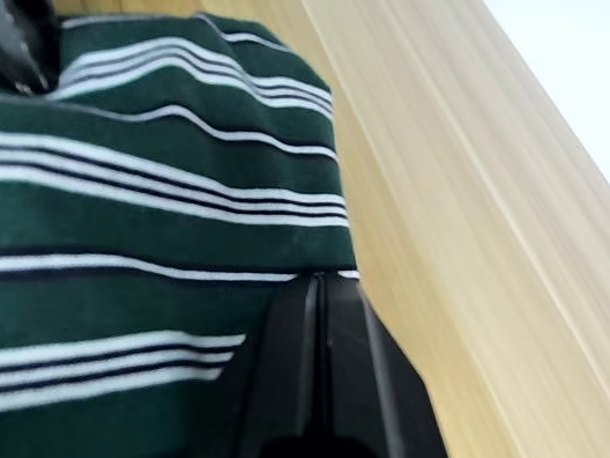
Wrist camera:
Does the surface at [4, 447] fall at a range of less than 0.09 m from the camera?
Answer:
yes
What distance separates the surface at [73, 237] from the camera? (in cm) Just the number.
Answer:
7.6
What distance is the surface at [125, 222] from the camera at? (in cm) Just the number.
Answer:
8.3
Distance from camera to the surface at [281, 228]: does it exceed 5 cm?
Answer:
yes
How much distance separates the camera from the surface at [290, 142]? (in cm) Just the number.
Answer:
12.3
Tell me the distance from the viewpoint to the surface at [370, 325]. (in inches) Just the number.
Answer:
2.8
